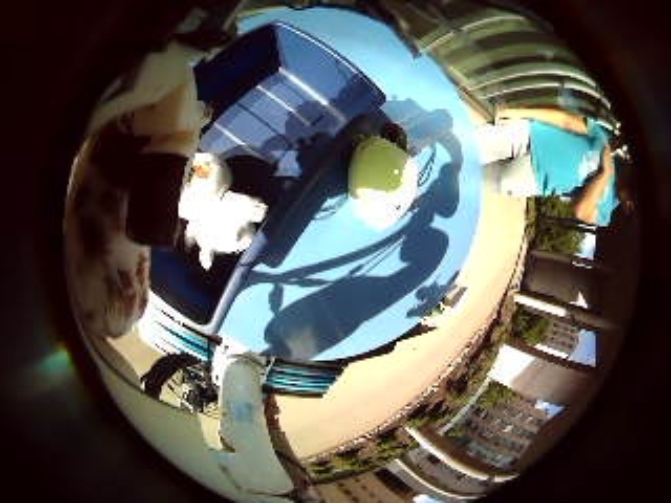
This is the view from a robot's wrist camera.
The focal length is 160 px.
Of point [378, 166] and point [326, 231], point [378, 166] is higher.
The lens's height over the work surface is 0.263 m.
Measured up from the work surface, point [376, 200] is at 0.087 m.
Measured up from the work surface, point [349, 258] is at 0.000 m.
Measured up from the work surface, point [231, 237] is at 0.071 m.
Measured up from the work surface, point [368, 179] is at 0.085 m.
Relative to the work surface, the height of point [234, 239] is 0.071 m.
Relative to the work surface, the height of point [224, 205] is 0.074 m.
